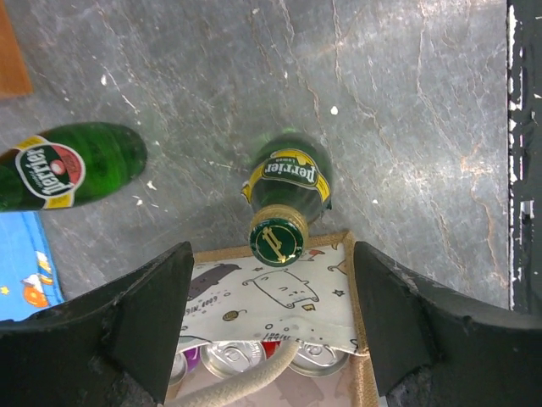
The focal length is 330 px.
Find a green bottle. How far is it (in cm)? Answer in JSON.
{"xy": [69, 165], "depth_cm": 23.4}
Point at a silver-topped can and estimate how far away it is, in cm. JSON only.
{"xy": [224, 359], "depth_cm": 26.5}
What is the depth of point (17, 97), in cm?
33.4
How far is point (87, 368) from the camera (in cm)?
6.6
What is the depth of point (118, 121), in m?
0.331
